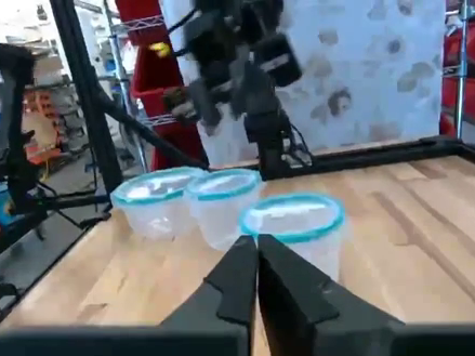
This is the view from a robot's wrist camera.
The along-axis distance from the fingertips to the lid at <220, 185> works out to 37.6 cm.
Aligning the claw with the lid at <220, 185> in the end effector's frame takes 1.9 cm to the left and 10.5 cm down.
